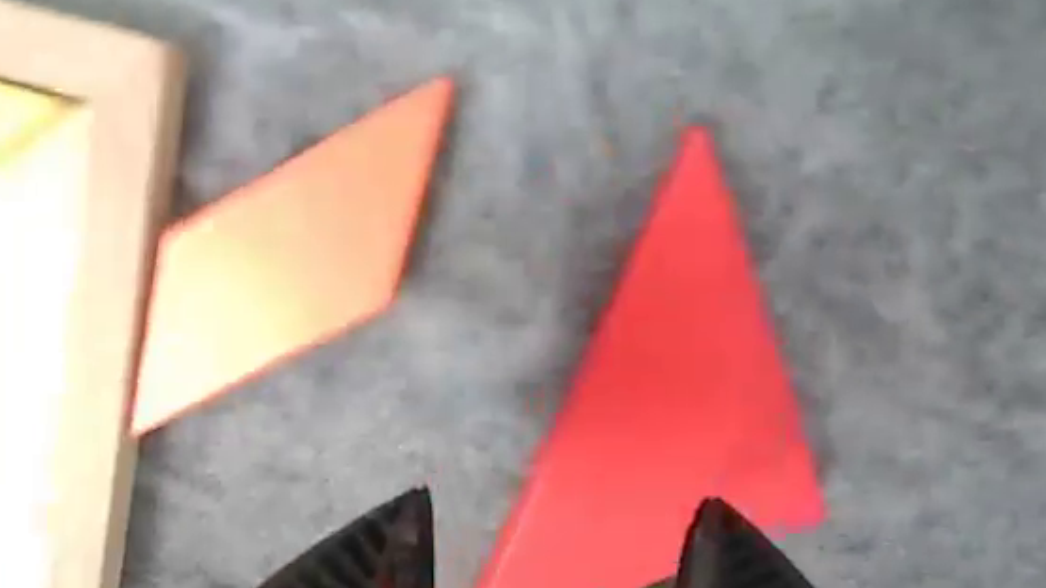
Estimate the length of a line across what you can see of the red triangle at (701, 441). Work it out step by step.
Actual span ≈ 4.7 cm
Edge pixels: (574, 382), (820, 496)
Span in pixels = √((820 − 574)² + (496 − 382)²) = 271 px
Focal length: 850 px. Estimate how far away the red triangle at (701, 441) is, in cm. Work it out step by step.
Depth = focal length × actual span / span in pixels = 850 × 4.7 / 271 = 14.7 cm
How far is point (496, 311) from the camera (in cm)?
14.2
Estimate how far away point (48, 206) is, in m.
0.130
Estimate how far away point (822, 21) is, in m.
0.127
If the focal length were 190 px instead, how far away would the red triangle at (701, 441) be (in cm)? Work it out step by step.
Depth = focal length × actual span / span in pixels = 190 × 4.7 / 271 = 3.3 cm
